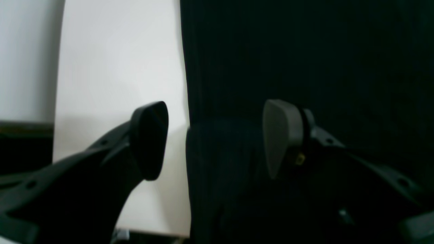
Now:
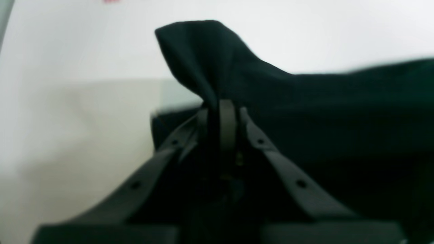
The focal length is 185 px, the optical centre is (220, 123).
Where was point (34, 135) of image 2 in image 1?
[105, 79]
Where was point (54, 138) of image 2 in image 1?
[119, 82]
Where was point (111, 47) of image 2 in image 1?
[164, 11]
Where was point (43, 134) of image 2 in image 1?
[111, 79]
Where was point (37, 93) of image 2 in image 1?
[108, 46]
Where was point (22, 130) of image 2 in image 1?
[96, 74]
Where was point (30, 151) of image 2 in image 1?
[102, 91]
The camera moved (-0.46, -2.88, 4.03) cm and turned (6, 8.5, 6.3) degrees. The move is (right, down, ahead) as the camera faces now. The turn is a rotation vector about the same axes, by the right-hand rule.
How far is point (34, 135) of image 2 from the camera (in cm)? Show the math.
Same point in image 1: (105, 79)
Lens distortion: small
Corrected for the turn = (105, 79) rotated by (-6, -8.5, -6.3) degrees = (62, 111)
Shift in x = 62 - 34 = 28 px
Pixels from centre = 62 - 220 = -158 px
Depth = (focal length * move right - pixels from centre * move ahead) / shift = (185 * (-0.46) - (-158) * 4.03) / 28 = (-85.1 - (-636.74)) / 28 = 551.64 / 28 = 19.7 cm
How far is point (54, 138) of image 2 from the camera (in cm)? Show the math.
Same point in image 1: (119, 82)
Lens distortion: small
Corrected for the turn = (119, 82) rotated by (-6, -8.5, -6.3) degrees = (79, 113)
Shift in x = 79 - 54 = 25 px
Pixels from centre = 79 - 220 = -141 px
Depth = (focal length * move right - pixels from centre * move ahead) / shift = (185 * (-0.46) - (-141) * 4.03) / 25 = (-85.1 - (-568.23)) / 25 = 483.13 / 25 = 19.3 cm
